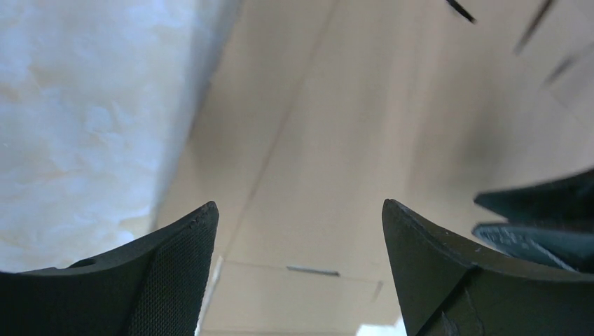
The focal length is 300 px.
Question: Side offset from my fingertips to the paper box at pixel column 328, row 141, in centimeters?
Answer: Right by 2.3 cm

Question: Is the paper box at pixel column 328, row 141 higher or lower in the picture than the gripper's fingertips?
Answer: Higher

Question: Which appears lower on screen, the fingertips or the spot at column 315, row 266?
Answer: The spot at column 315, row 266

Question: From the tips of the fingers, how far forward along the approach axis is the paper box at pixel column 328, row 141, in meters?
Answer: 0.106 m

